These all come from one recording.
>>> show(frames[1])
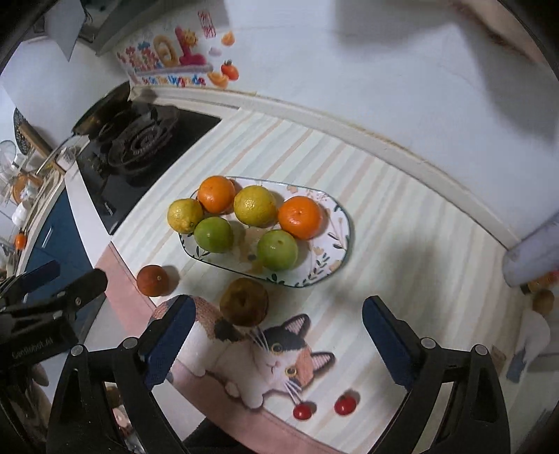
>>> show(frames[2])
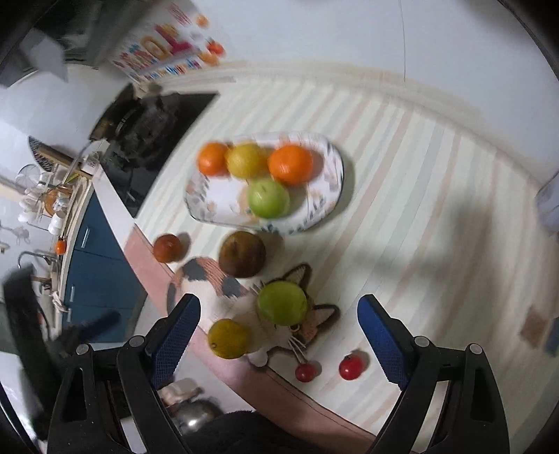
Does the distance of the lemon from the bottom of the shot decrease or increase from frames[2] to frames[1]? increase
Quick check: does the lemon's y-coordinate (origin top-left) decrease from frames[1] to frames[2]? no
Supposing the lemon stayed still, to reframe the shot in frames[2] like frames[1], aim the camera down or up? down
